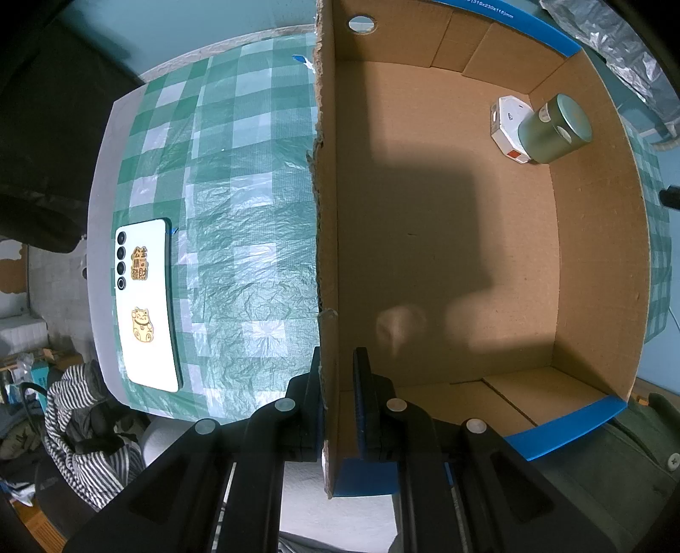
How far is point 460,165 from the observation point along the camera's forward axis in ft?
0.592

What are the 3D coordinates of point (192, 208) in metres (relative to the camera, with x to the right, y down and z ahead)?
(-0.122, -0.066, 0.188)

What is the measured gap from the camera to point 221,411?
0.651ft

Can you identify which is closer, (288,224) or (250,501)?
(250,501)

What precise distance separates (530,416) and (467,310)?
9.8 centimetres

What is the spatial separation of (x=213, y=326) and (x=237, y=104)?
19.9 cm

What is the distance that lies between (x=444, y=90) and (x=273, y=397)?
313 mm

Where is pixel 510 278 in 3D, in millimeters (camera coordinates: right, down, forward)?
(146, -7, 186)

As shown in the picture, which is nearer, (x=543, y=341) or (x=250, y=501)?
(x=250, y=501)

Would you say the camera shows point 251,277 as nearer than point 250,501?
No

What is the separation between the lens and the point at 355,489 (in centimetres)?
9.2

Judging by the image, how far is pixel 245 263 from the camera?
191 millimetres

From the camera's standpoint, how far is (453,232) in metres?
0.185

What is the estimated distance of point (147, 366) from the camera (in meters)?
0.193

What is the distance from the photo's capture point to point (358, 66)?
0.175m

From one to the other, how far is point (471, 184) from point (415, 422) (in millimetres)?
189

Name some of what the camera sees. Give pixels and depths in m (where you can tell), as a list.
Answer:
- white phone (146, 306): 0.189 m
- green round tin (552, 127)
- cardboard box (327, 212)
- green checked tablecloth (238, 179): 0.187 m
- white octagonal case (508, 123): 0.156 m

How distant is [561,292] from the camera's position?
181mm
